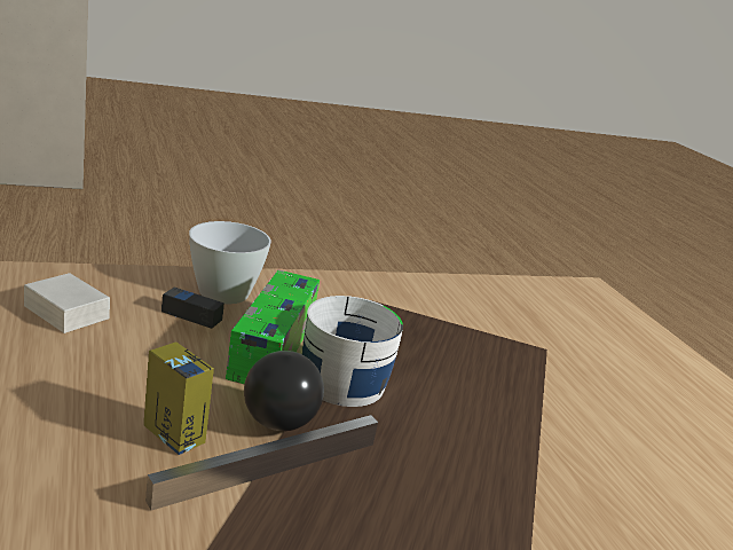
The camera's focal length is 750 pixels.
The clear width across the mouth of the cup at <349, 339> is 85 millimeters.
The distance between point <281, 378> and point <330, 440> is 64 millimeters.
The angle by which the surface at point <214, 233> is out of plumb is 9 degrees.
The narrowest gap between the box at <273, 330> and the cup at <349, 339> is 11 millimeters.
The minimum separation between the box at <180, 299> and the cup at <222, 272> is 24 millimeters.
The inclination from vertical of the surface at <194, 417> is 0 degrees.
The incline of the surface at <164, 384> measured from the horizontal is 90 degrees.
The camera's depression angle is 24 degrees.
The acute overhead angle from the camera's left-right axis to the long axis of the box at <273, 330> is 80 degrees.
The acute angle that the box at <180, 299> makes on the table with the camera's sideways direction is 18 degrees.
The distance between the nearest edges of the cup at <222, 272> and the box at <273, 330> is 22 millimeters.
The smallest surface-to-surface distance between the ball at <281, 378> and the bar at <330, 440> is 13 millimeters.
